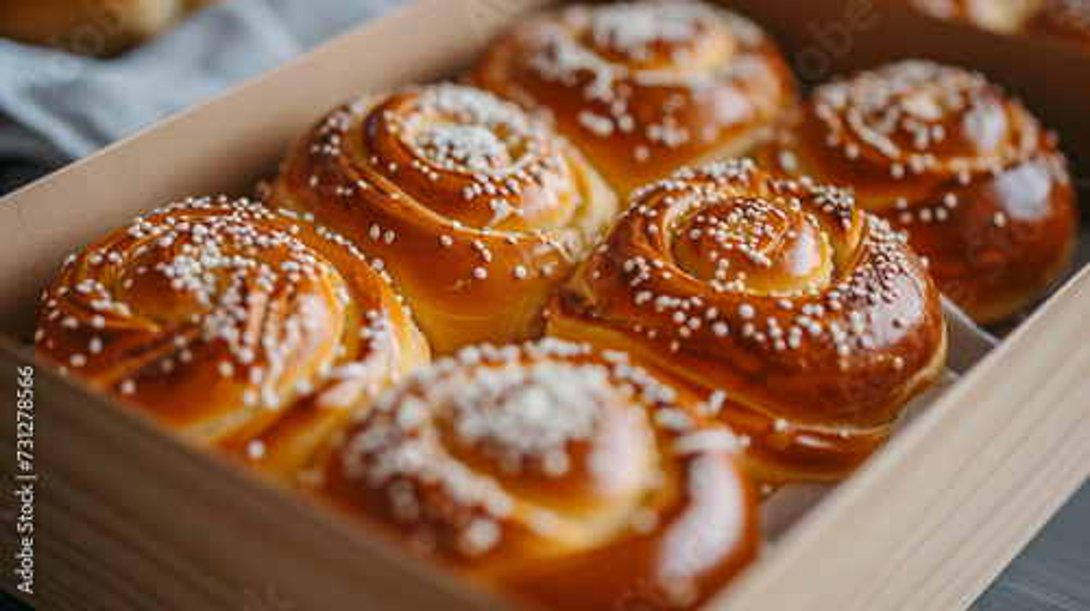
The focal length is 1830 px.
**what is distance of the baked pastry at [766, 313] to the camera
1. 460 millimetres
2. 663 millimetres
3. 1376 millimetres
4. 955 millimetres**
1. 460 millimetres

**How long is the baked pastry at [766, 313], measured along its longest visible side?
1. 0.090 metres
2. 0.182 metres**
1. 0.090 metres

